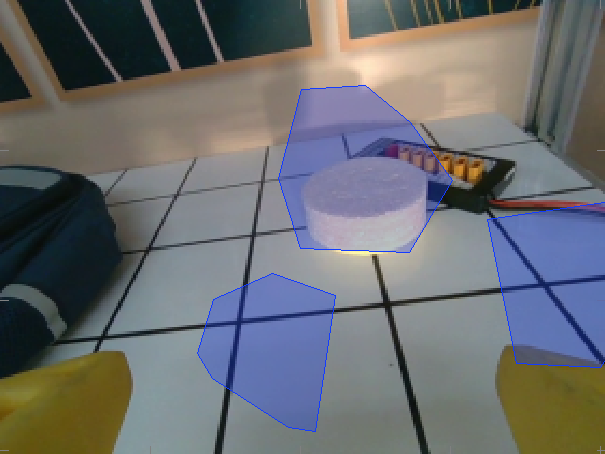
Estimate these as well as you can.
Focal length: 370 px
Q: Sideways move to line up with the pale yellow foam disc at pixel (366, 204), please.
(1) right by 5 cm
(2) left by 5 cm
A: 1
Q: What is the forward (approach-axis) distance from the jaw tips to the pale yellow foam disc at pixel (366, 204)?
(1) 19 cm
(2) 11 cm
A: 1
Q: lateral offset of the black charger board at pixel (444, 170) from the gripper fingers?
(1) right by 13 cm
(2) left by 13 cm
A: 1
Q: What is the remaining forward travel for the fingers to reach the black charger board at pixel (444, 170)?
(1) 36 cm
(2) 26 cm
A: 2
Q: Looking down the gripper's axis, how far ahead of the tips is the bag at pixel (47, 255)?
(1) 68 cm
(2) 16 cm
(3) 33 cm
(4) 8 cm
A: 2
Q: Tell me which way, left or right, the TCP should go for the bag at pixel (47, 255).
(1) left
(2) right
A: 1
